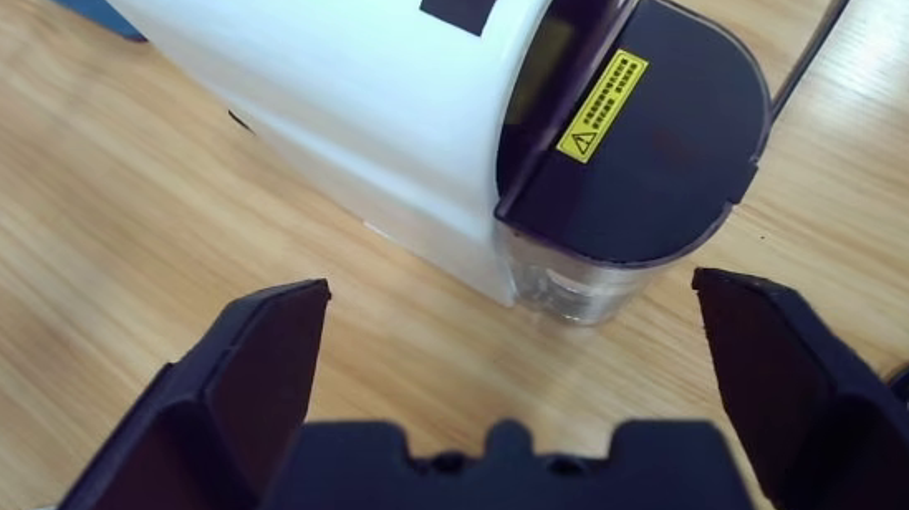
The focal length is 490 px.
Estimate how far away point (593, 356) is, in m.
0.328
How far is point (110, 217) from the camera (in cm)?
37.6
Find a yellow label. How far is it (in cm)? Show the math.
Location: (620, 76)
Endpoints: (571, 155), (633, 55)
Span in the image = √((633 − 571)² + (155 − 55)²) = 118 px
Physical span ≈ 4.5 cm
Distance = focal length × physical span ÷ span in the image = 490 × 4.5 ÷ 118 = 18.7 cm
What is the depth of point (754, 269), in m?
0.332
